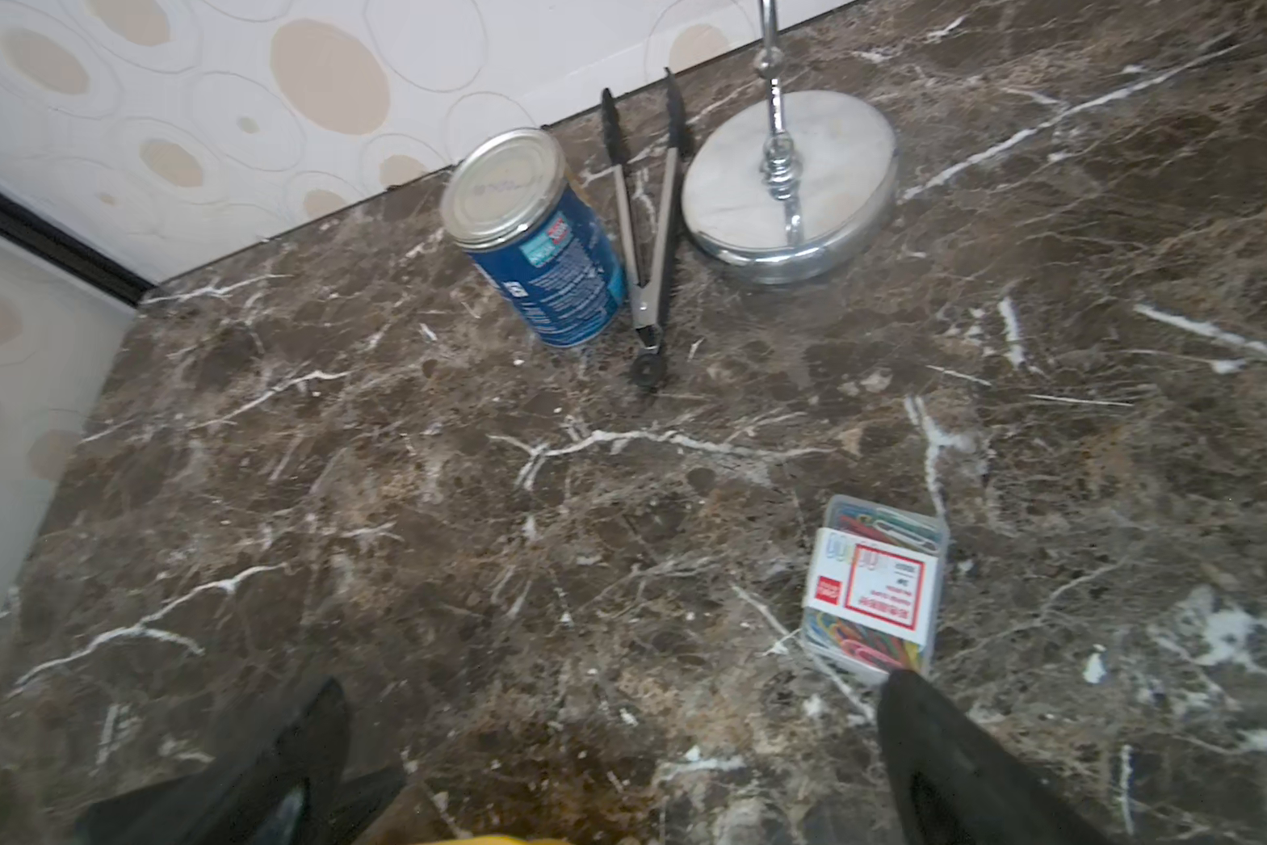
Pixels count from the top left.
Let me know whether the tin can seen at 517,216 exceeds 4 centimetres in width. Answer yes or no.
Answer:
Yes
